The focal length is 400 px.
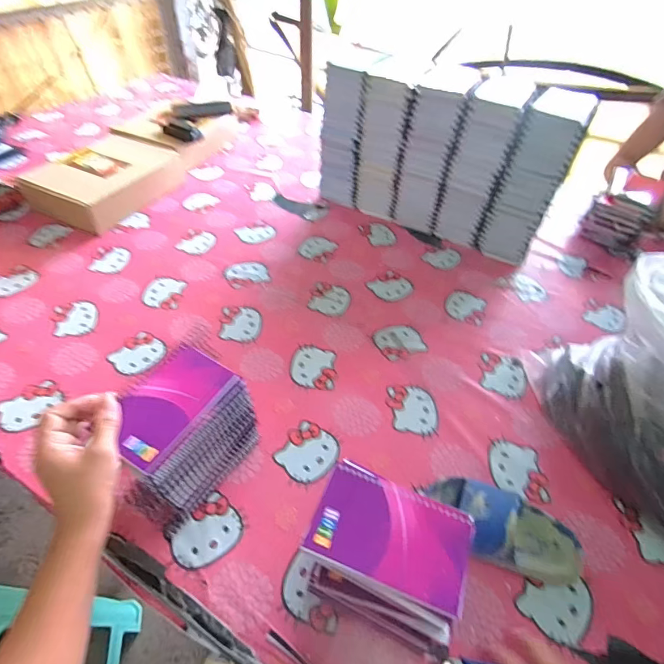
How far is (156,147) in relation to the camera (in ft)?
3.112

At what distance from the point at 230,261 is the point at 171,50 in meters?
1.347

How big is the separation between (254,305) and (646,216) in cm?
80.7

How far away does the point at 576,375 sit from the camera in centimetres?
57.6

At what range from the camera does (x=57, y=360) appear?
623mm

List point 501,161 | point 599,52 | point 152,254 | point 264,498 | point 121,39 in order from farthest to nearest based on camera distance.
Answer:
point 121,39 → point 599,52 → point 152,254 → point 501,161 → point 264,498

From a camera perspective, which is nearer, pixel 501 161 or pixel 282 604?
pixel 282 604

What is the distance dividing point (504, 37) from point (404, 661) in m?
1.865

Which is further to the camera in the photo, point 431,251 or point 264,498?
point 431,251

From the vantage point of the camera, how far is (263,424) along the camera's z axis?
564mm

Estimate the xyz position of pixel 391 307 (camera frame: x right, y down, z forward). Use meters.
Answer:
(0.109, -0.044, 0.738)

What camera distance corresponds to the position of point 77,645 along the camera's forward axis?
0.323 metres

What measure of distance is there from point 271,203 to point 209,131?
35.4 cm

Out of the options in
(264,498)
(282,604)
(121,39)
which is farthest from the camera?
(121,39)

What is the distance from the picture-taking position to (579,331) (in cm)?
71.1

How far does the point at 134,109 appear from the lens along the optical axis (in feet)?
4.357

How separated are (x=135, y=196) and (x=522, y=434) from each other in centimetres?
88.6

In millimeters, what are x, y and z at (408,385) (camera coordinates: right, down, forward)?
(118, 83, 621)

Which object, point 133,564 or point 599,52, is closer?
point 133,564

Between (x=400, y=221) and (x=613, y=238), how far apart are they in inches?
18.23

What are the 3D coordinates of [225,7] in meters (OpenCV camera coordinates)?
(-0.460, -1.406, 1.739)

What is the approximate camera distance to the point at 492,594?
1.444 feet

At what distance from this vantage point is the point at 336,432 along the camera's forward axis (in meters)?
0.564
